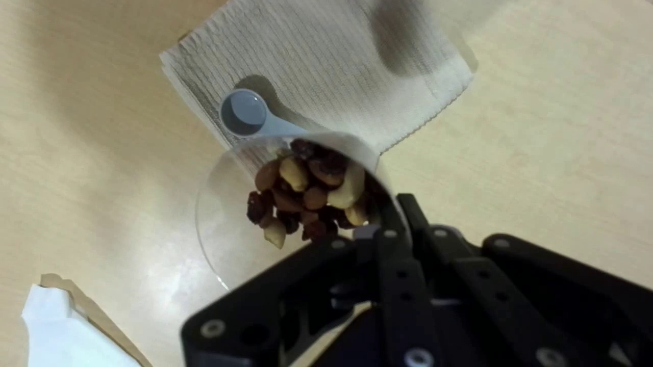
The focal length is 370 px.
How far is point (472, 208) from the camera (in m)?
0.38
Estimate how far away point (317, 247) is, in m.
0.12
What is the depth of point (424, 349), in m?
0.07
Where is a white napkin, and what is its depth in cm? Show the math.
Position in the image: (352, 64)
Edges: (167, 76), (472, 76)
Size in the image = 472 − 167 = 305 px
True size ≈ 27.3 cm
Distance from the camera = focal length × true size / size in the image = 370 × 27.3 / 305 = 33.1 cm
